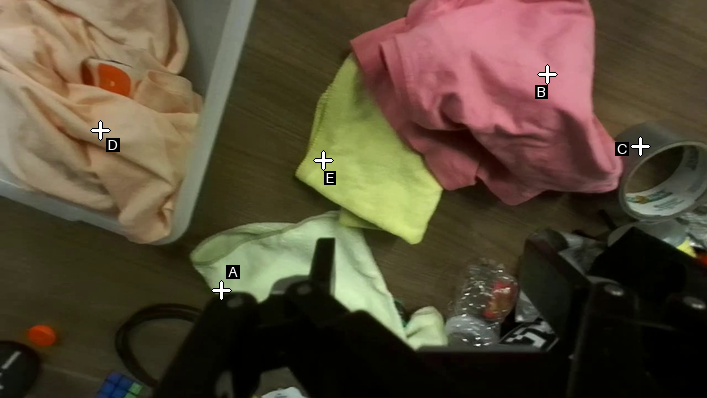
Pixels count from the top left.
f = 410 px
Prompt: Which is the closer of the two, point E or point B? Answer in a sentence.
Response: Of point B and point E, the one nearer the lens is point B.

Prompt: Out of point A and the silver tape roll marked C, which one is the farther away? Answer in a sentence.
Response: Between the silver tape roll marked C and point A, the one that lies farther from the camera is point A.

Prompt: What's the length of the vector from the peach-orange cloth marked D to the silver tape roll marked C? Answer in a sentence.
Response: The Euclidean distance from the peach-orange cloth marked D to the silver tape roll marked C measures 481 mm.

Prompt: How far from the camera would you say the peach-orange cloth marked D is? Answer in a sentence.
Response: In camera coordinates, the peach-orange cloth marked D has a depth of 332 mm.

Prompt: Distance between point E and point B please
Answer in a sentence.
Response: A string stretched from point E to point B would measure 222 mm.

